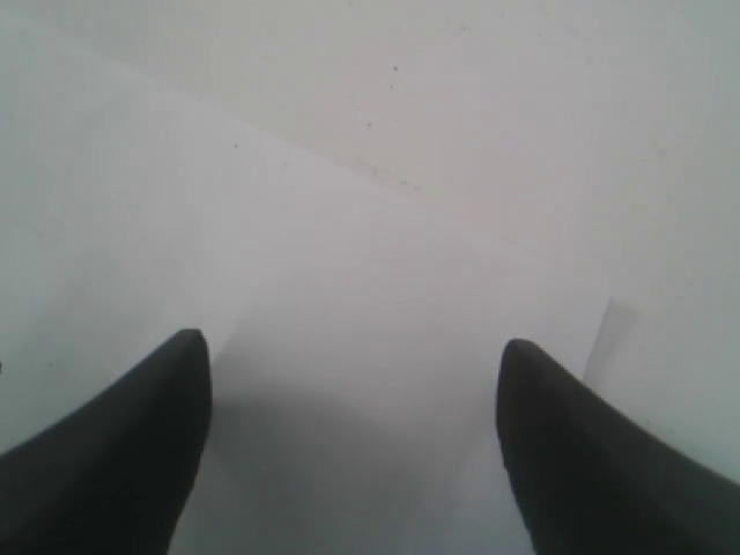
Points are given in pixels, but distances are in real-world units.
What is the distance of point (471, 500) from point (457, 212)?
7.5cm

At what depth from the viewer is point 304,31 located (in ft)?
0.607

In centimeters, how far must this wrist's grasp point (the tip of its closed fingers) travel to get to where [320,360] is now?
2.4

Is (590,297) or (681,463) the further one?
(590,297)

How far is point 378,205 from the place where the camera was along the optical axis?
160 millimetres

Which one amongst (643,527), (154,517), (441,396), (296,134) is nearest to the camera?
(643,527)

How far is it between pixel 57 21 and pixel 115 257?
0.085 meters

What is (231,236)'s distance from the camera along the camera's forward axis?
15.3 cm

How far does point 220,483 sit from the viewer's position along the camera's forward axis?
0.419 ft

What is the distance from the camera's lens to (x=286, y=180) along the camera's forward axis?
162 mm

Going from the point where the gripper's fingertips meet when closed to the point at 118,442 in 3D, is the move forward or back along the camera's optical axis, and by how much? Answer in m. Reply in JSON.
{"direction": "back", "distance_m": 0.043}

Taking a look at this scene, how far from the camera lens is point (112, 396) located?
88 mm

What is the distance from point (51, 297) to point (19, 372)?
1.9 cm

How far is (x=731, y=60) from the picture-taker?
0.640 feet

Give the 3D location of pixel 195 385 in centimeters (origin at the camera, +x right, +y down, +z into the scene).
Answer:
(-3.2, 2.5, 10.6)

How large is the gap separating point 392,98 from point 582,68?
0.065m

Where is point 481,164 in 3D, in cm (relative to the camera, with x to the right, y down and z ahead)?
(3.3, -2.6, 16.9)

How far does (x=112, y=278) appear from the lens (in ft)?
0.478

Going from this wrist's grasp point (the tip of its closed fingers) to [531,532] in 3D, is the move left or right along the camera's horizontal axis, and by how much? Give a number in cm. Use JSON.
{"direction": "right", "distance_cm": 3.0}

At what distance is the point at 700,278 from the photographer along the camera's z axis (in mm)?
159

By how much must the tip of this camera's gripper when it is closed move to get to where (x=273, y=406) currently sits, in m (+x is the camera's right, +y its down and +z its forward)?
(-0.022, 0.004, 0.015)

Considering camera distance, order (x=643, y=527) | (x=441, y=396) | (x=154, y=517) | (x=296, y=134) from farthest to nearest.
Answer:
(x=296, y=134) > (x=441, y=396) > (x=154, y=517) > (x=643, y=527)

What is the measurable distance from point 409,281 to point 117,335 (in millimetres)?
74

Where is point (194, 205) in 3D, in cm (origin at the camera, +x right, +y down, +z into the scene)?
(-4.7, -1.3, 15.6)

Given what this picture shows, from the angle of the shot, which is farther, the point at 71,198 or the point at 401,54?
the point at 401,54

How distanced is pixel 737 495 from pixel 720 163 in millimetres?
135

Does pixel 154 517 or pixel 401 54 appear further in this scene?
pixel 401 54
